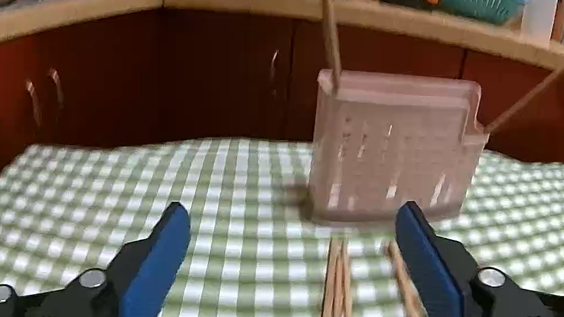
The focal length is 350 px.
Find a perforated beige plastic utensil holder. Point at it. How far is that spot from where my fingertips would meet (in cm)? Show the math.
Where the fingertips would meet: pixel (294, 210), depth ≈ 13.1 cm
Perforated beige plastic utensil holder: pixel (393, 140), depth ≈ 31.1 cm
Forward = object depth - fingertip depth = 31.1 - 13.1 = 18.0 cm
Right of the fingertips ≈ 9.0 cm
Down from the fingertips ≈ -1.5 cm
Straight-line distance = √(forward² + right² + down²) = √(18.0² + 9.0² + (-1.5)²) = 20.2 cm
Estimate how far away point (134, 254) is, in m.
0.085
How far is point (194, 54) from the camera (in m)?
0.847
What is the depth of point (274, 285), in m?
0.273
